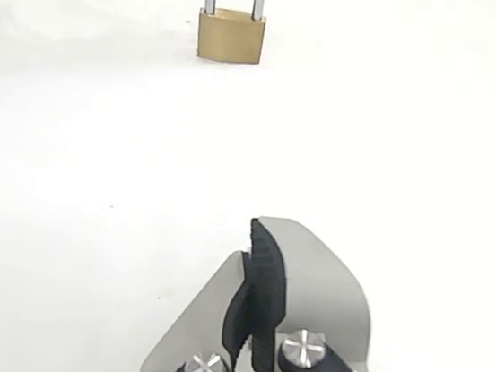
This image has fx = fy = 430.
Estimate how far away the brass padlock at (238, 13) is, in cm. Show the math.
True size ≈ 4.1 cm
Endpoints: (201, 11), (262, 15)
Size in pixels = sqrt((262 - 201)^2 + (15 - 11)^2) = 61 px
Distance from the camera = focal length * true size / size in pixels = 430 * 4.1 / 61 = 28.9 cm
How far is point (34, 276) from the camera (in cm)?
19.9
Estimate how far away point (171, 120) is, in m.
0.267
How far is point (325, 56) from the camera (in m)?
0.328
